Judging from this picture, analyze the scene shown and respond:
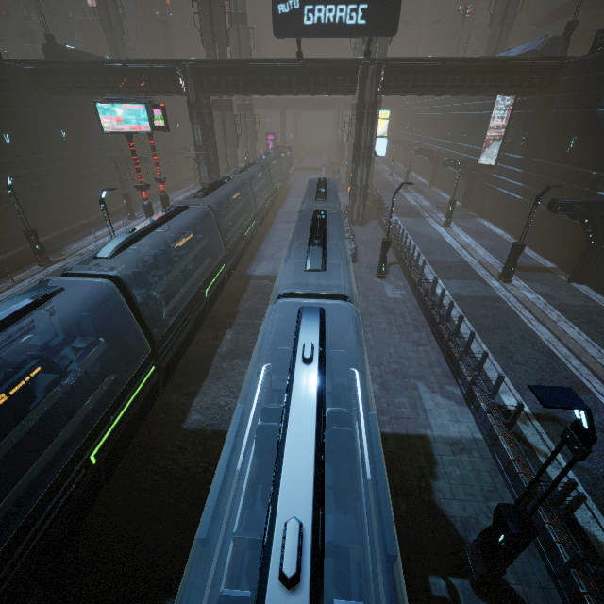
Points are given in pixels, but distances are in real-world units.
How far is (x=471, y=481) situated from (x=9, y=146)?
3424cm

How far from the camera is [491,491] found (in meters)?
8.23

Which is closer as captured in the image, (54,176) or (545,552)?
(545,552)

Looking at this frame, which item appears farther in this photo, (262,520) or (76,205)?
(76,205)

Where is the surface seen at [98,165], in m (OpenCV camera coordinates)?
(-20.91, -14.02, 31.05)

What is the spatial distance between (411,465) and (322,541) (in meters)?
7.05

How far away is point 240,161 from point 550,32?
2107 inches

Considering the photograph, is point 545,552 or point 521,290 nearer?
point 545,552

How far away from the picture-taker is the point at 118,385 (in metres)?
9.20

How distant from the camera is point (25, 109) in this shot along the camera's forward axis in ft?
76.6

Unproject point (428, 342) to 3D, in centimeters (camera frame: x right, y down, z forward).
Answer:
(575, 182, 1368)

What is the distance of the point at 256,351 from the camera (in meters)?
14.7

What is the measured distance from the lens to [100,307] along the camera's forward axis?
9.02 m

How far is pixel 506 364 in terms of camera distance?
40.8ft

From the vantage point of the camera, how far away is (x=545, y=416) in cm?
1030

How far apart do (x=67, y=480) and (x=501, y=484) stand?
433 inches

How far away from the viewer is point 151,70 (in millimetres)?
22391

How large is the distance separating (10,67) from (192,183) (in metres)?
23.8

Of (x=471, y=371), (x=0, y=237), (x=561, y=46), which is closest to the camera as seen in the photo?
(x=471, y=371)

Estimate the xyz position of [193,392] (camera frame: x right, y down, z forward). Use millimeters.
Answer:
(-4495, 3749, 12562)

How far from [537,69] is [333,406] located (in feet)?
91.7

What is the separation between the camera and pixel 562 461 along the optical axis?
895 centimetres

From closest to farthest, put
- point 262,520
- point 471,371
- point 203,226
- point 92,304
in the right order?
point 262,520
point 92,304
point 471,371
point 203,226
